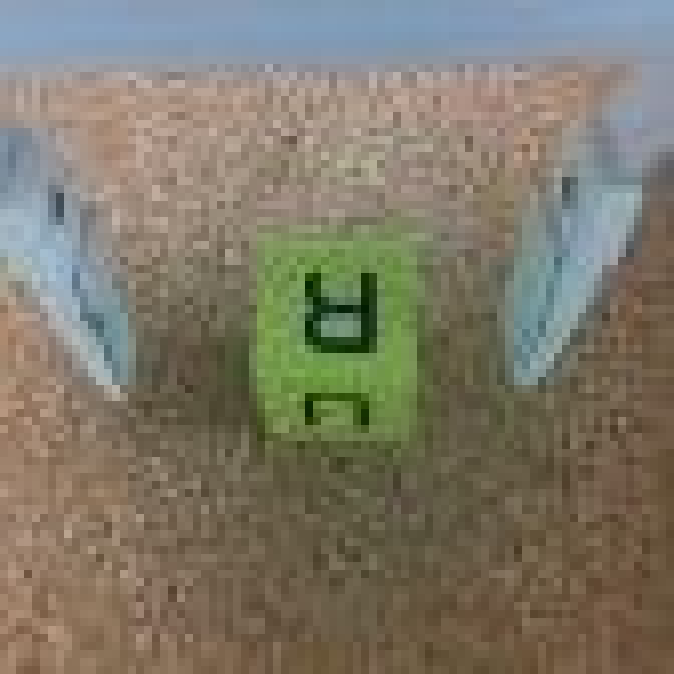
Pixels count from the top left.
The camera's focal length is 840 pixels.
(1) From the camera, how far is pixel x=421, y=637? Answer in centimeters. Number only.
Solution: 18.7
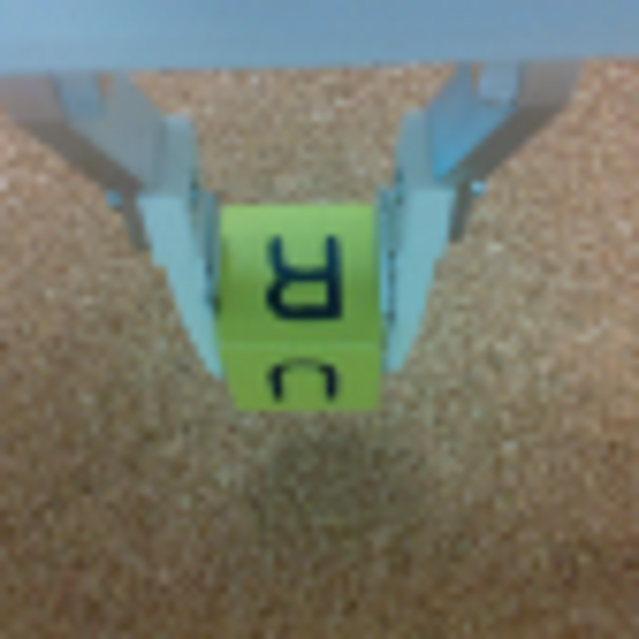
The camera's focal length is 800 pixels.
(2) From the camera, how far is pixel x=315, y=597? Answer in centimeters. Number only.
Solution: 23.1
